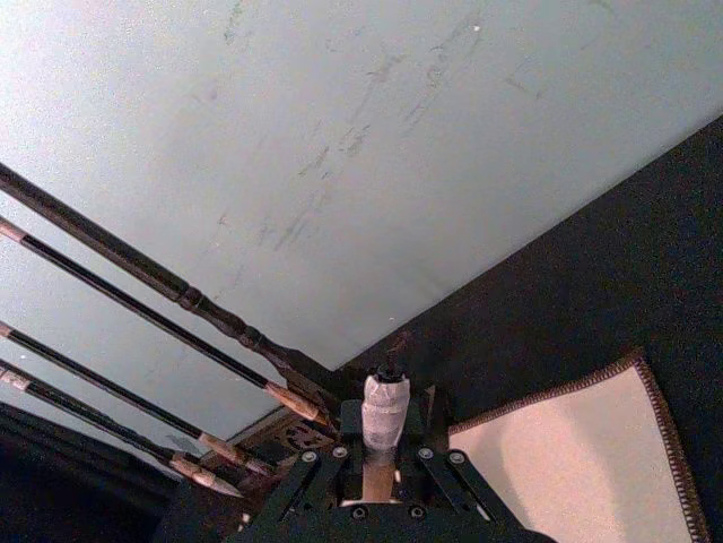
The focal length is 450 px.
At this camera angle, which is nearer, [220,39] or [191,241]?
[220,39]

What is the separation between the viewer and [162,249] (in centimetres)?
49.8

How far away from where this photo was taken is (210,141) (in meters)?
0.386

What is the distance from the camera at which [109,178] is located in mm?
440

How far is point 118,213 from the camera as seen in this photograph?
0.472 metres

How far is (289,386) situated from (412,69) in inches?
9.08

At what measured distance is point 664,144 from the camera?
1.014 ft

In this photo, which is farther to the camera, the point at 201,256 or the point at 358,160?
the point at 201,256

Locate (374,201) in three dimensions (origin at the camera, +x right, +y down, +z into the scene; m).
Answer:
(0.014, -0.062, 0.394)

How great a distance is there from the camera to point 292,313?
529 mm

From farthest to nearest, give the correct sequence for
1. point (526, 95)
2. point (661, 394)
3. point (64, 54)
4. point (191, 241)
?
1. point (191, 241)
2. point (64, 54)
3. point (526, 95)
4. point (661, 394)

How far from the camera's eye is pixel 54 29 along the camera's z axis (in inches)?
13.59

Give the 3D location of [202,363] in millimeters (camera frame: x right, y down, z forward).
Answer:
(-232, 136, 658)

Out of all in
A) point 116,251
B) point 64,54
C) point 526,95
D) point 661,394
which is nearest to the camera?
point 661,394

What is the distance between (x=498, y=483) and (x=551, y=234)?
0.198 metres

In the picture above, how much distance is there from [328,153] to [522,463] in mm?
267

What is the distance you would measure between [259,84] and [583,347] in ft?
0.968

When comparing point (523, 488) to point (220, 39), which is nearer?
point (523, 488)

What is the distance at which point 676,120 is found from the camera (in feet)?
0.975

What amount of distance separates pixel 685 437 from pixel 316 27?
12.47 inches

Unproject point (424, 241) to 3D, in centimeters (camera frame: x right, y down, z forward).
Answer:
(6.0, -2.8, 41.2)

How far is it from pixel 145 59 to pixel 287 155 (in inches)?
5.15

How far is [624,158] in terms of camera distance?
12.65 inches
